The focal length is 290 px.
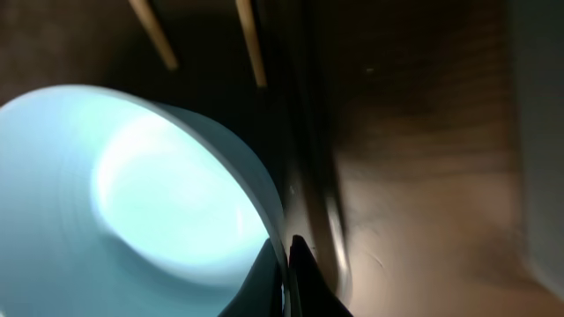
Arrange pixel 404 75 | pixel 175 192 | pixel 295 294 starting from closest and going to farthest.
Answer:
pixel 295 294 < pixel 404 75 < pixel 175 192

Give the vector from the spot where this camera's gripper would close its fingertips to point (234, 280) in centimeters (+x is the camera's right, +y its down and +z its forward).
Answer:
(-2.2, 2.6, 4.7)

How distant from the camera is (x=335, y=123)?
0.409ft

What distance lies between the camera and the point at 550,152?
0.114 metres

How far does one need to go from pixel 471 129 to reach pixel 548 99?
0.028 metres

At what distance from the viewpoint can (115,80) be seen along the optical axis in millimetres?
135

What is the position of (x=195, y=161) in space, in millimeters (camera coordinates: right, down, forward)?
(-39, 2, 132)

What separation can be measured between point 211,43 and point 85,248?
11.4 cm

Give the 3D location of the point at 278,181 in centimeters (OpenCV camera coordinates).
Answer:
(-0.1, 1.2, 13.5)

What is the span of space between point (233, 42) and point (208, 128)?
0.039 m

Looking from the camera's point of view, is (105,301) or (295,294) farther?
(105,301)

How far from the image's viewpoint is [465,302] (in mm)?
136

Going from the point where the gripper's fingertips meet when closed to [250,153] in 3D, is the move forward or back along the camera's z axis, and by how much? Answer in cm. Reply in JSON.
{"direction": "forward", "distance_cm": 3.7}

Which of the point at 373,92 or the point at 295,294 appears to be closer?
the point at 295,294

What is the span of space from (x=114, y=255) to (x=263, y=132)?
0.098 m

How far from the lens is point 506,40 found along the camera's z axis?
0.107 meters

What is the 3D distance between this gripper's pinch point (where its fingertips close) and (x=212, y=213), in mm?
53

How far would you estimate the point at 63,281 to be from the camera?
0.415 ft

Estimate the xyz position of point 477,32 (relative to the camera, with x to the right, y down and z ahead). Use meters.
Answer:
(0.075, -0.048, 0.108)

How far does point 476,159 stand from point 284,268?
9.7cm

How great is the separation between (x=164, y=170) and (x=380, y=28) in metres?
0.113

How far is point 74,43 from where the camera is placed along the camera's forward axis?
5.24 inches

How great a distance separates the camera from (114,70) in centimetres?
13.4

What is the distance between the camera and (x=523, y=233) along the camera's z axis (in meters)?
0.124

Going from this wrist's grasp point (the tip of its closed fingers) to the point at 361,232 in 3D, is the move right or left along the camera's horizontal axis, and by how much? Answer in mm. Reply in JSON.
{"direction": "right", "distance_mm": 39}

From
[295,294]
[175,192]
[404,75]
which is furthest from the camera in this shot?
[175,192]

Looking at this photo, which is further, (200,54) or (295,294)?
(200,54)
